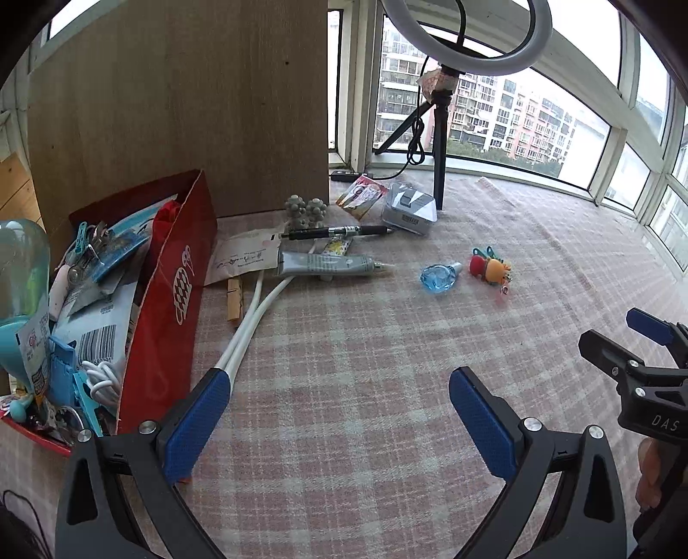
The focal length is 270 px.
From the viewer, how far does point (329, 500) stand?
13.5 centimetres

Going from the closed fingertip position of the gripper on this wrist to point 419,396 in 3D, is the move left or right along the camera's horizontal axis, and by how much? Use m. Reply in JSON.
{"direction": "right", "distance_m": 0.063}

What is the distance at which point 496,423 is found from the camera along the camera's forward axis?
0.215 feet

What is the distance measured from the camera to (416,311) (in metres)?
0.242

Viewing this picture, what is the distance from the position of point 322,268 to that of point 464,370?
0.177 m

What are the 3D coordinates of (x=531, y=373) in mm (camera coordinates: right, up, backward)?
(184, -78, -196)

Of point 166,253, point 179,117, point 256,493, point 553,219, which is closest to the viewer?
point 256,493

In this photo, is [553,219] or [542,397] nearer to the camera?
[542,397]

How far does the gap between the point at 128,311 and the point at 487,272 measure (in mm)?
338

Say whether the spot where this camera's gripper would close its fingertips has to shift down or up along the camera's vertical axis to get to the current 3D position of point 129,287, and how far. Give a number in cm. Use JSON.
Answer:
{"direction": "up", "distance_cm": 3.8}

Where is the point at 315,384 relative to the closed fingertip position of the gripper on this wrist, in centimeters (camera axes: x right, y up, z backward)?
(-1.8, -3.6, -6.2)

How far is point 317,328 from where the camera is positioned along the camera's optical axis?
0.744 feet

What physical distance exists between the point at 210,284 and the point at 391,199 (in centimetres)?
23.4

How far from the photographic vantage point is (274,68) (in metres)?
0.229

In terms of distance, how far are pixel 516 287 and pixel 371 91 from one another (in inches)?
14.44

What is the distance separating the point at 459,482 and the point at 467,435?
3.8cm

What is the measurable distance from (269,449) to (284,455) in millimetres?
11

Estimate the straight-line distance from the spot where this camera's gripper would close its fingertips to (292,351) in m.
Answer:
0.090

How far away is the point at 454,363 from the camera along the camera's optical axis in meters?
0.206

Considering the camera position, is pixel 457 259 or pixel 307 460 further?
pixel 457 259

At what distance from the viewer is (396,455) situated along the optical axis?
157 mm

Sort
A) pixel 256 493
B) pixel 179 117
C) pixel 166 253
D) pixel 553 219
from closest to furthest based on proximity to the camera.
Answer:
pixel 256 493, pixel 166 253, pixel 179 117, pixel 553 219

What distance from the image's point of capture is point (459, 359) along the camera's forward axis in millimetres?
208

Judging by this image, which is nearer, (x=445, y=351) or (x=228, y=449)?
(x=228, y=449)

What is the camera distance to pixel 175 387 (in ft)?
0.495

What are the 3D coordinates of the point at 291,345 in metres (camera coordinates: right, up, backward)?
(-0.040, -0.045, -0.214)

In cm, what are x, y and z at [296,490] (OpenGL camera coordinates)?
(-2.9, -13.3, -13.8)
